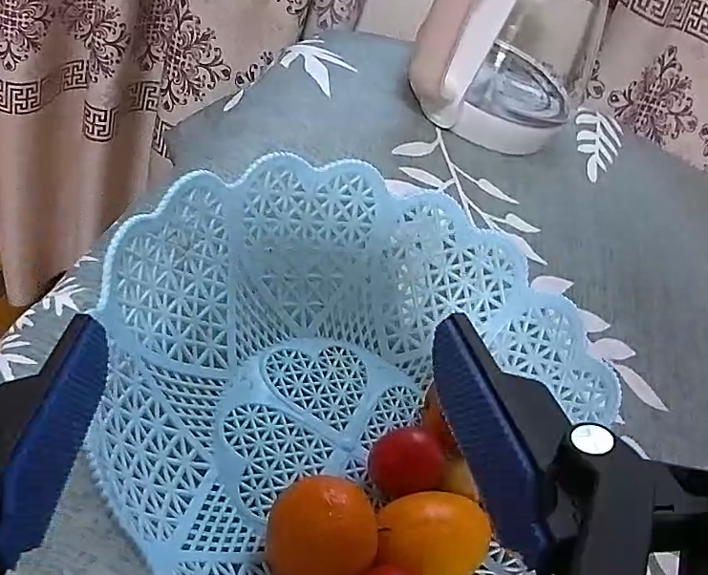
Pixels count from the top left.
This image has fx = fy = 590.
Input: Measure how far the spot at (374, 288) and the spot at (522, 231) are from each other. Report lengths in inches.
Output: 6.1 inches
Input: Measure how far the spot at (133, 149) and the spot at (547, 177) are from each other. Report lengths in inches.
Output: 22.9 inches
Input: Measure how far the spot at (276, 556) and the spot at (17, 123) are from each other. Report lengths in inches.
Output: 30.2 inches
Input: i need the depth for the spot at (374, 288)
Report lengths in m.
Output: 0.275 metres
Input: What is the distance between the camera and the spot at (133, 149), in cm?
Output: 77.6 centimetres
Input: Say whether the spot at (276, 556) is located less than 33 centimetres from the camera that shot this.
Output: yes
